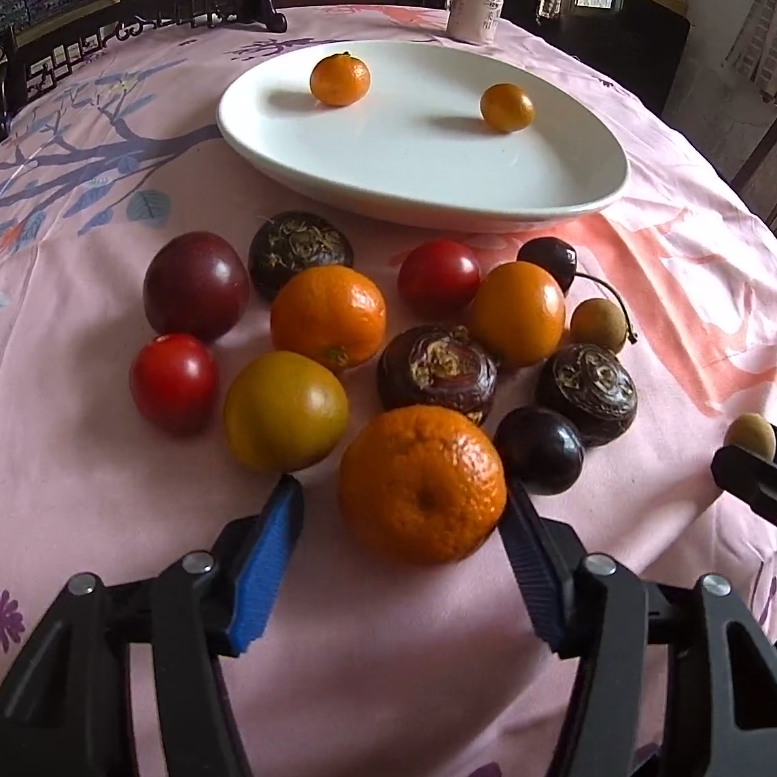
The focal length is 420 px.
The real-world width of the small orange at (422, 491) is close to 1.7 in.
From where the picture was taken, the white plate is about 8.6 in away.
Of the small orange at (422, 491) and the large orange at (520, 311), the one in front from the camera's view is the small orange.
